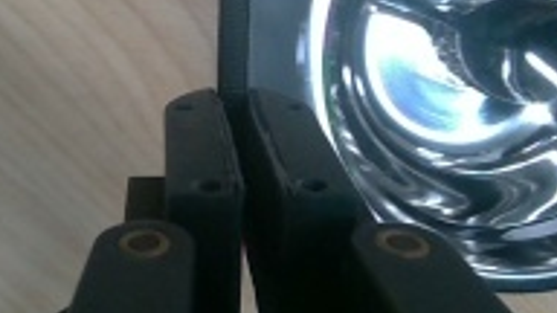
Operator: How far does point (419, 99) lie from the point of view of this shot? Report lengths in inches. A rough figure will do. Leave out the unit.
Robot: 9
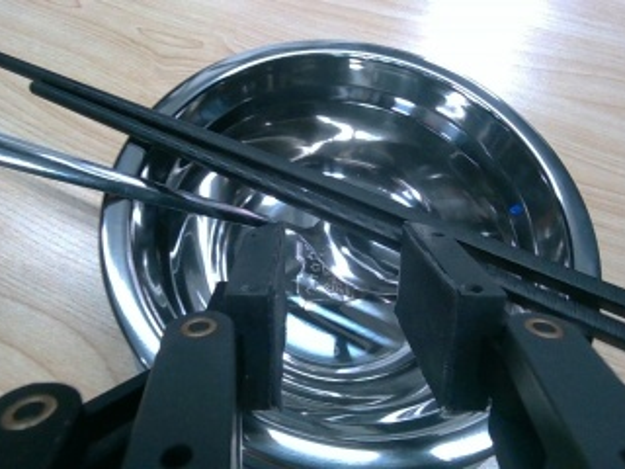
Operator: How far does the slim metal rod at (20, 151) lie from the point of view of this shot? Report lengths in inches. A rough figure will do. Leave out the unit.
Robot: 4
